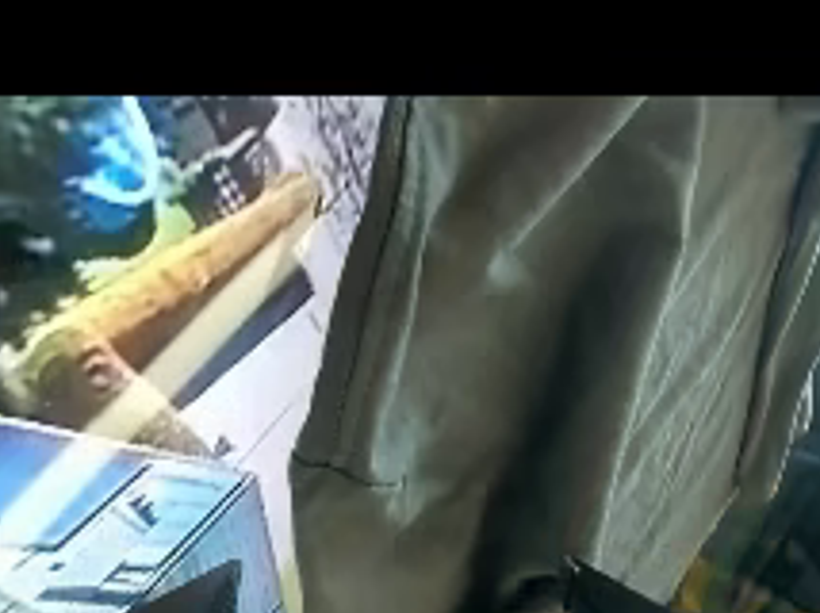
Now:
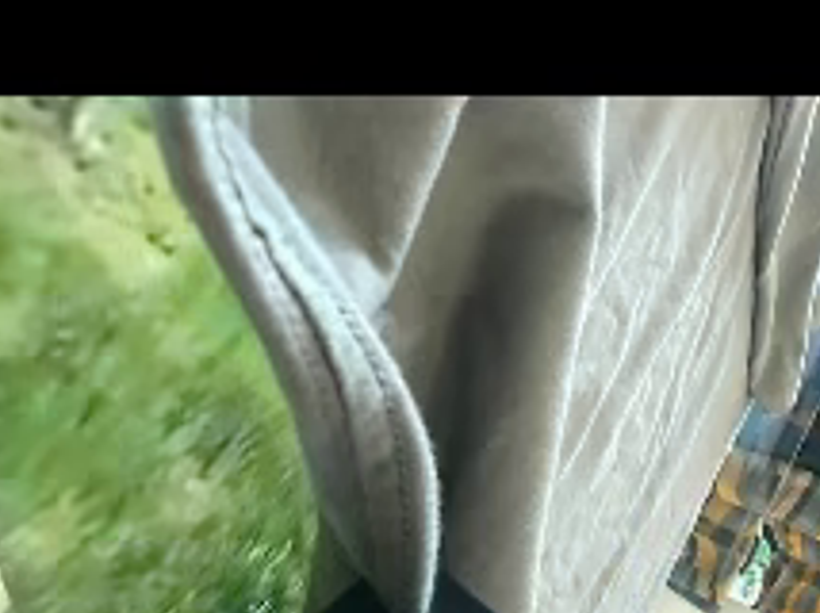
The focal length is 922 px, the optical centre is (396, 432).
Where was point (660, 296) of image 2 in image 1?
[692, 355]
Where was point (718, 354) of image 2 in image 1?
[721, 425]
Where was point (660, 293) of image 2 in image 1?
[692, 352]
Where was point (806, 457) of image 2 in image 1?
[768, 576]
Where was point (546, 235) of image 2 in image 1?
[650, 247]
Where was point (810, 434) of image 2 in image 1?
[774, 556]
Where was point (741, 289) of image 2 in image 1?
[745, 377]
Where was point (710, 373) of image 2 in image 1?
[713, 440]
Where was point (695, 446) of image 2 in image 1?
[690, 505]
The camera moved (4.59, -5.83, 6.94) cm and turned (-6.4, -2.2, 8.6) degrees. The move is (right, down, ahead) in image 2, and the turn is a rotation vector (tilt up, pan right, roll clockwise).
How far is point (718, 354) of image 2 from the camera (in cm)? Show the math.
In image 1: (721, 425)
Lens distortion: small
Corrected for the turn = (721, 425) rotated by (6.4, 2.2, -8.6) degrees = (752, 268)
Parallax in y = 268 - 354 = -86 px
Pixels from centre = 268 - 432 = -164 px
Depth = (focal length * move down - pixels from centre * move ahead) / parallax = (922 * (-5.83) - (-164) * 6.94) / (-86) = (-5375.26 - (-1138.16)) / (-86) = -4237.1 / (-86) = 49.3 cm
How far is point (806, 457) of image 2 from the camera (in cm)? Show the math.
In image 1: (768, 576)
Lens distortion: small
Corrected for the turn = (768, 576) rotated by (6.4, 2.2, -8.6) degrees = (817, 414)
Parallax in y = 414 - 457 = -43 px
Pixels from centre = 414 - 432 = -18 px
Depth = (focal length * move down - pixels from centre * move ahead) / parallax = (922 * (-5.83) - (-18) * 6.94) / (-43) = (-5375.26 - (-124.92)) / (-43) = -5250.34 / (-43) = 122.1 cm
